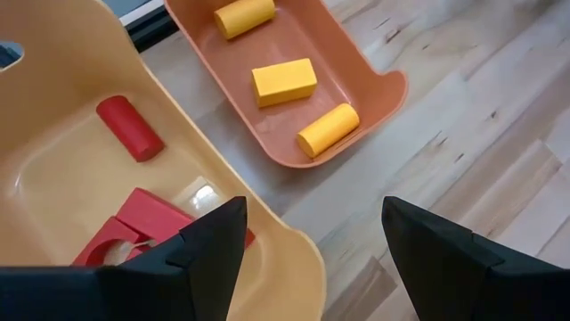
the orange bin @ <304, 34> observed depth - 32.4 cm
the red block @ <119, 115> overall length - 6.5 cm
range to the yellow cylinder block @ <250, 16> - 30.0 cm
